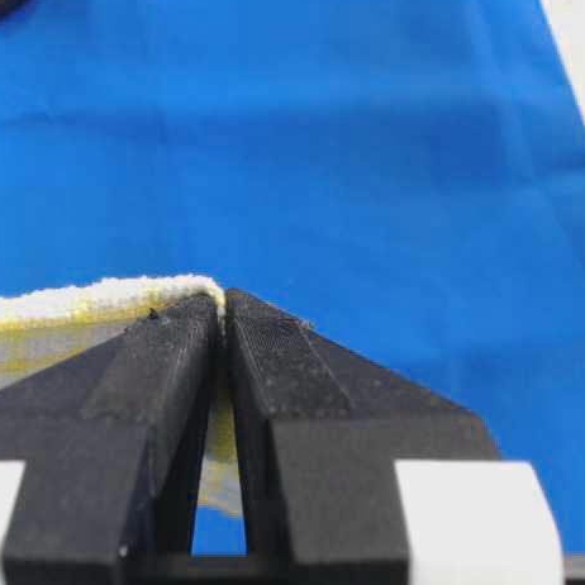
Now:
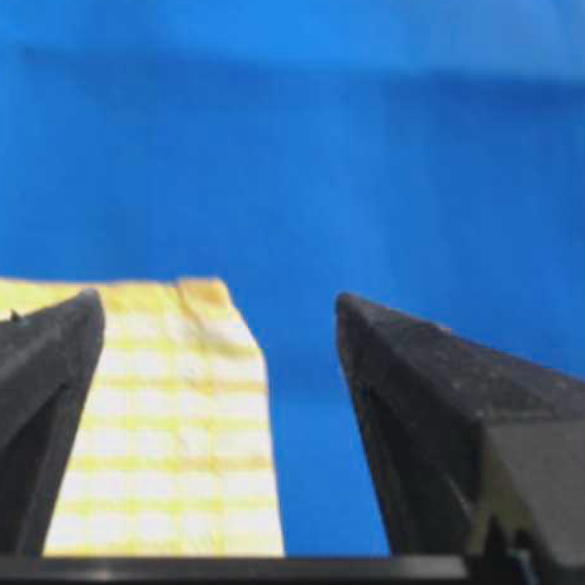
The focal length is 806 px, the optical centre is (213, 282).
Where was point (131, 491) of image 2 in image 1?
out of view
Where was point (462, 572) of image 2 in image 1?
on the gripper
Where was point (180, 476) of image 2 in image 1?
out of view
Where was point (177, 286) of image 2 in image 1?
out of view
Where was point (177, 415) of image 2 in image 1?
out of view
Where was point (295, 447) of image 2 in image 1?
out of view
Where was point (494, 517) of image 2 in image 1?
on the gripper
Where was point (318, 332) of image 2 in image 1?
out of view
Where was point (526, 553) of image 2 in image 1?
on the gripper
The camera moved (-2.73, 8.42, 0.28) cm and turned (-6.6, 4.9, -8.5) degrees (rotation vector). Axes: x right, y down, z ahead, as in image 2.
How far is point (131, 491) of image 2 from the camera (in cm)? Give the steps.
In image 1: out of view, so can't triangulate
Estimated depth: about 25.0 cm
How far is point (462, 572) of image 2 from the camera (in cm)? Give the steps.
In image 1: it moves with the camera, so can't triangulate
Estimated depth: about 9.2 cm
